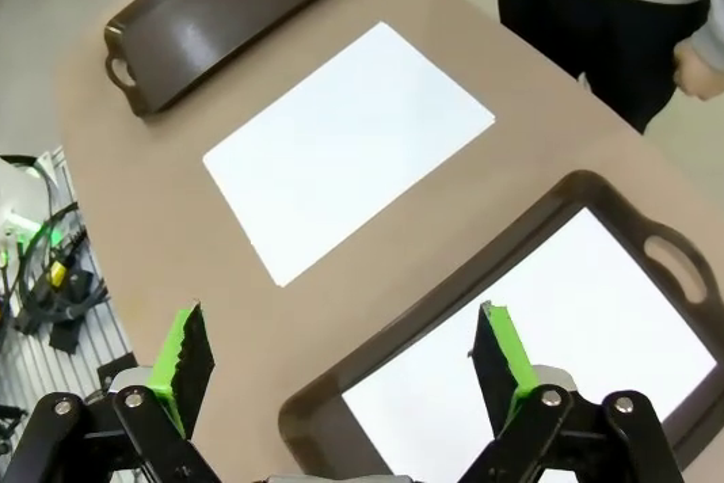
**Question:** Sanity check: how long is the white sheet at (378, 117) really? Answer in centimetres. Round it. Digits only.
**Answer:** 29

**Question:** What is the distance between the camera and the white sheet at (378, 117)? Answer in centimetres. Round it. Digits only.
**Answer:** 56

